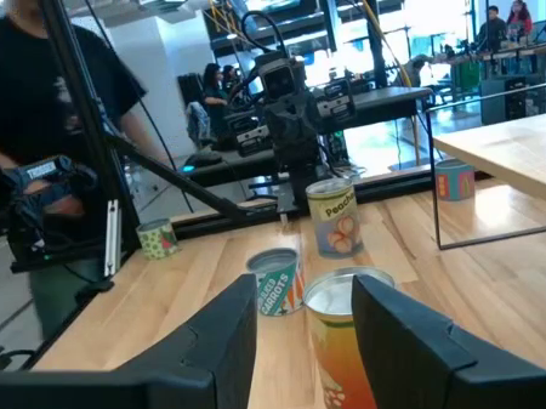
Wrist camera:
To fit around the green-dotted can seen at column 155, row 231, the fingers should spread 62 mm.
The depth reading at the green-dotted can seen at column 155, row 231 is 701 mm.
